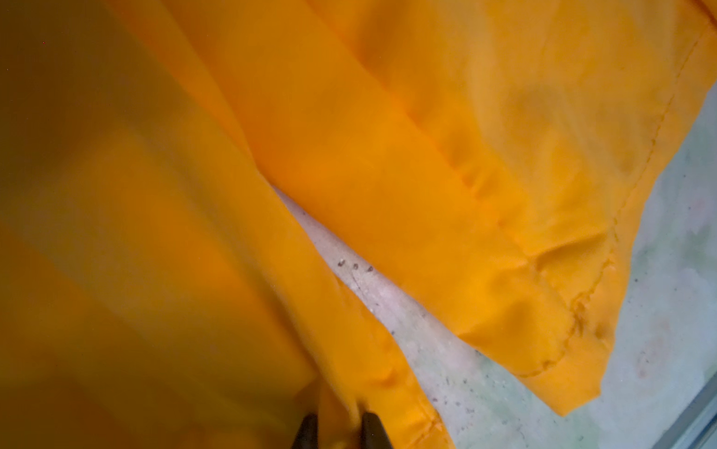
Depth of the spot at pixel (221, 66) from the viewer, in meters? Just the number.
0.08
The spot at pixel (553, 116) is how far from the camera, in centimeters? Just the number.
11
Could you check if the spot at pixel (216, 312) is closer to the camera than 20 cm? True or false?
true
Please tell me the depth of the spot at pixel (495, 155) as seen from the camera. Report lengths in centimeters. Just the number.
10
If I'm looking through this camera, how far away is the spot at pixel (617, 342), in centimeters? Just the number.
15
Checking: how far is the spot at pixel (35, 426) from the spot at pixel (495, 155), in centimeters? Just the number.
14
